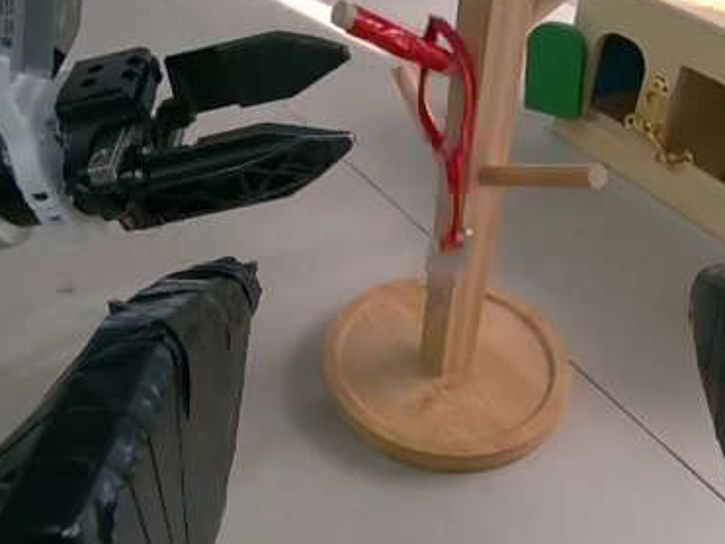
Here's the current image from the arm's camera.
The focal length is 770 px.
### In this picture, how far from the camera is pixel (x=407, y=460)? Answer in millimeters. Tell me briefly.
In camera coordinates, pixel (x=407, y=460) has a depth of 348 millimeters.

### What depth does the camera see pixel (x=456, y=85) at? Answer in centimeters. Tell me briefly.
Pixel (x=456, y=85) has a depth from the camera of 27.4 centimeters.

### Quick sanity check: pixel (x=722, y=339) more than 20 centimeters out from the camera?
nope

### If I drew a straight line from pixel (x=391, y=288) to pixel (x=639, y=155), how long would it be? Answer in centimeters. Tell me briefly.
The direct distance between pixel (x=391, y=288) and pixel (x=639, y=155) works out to 22.1 centimeters.

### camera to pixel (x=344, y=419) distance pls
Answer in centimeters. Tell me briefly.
Pixel (x=344, y=419) is at a depth of 36.3 centimeters.

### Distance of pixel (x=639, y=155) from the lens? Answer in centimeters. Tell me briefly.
Looking through the camera, pixel (x=639, y=155) is about 52.6 centimeters away.

